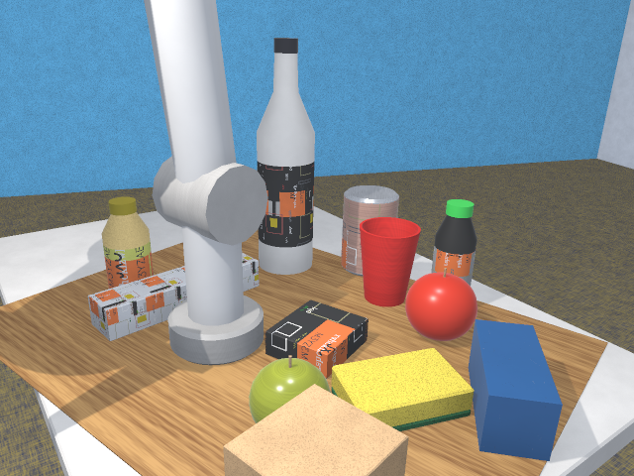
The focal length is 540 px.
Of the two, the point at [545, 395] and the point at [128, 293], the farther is the point at [128, 293].
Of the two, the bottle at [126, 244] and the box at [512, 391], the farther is the bottle.
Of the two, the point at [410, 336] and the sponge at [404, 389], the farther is the point at [410, 336].
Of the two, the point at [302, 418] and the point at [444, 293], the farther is the point at [444, 293].
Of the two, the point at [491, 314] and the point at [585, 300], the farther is the point at [585, 300].
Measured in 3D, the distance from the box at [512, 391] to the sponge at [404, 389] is nine centimetres.
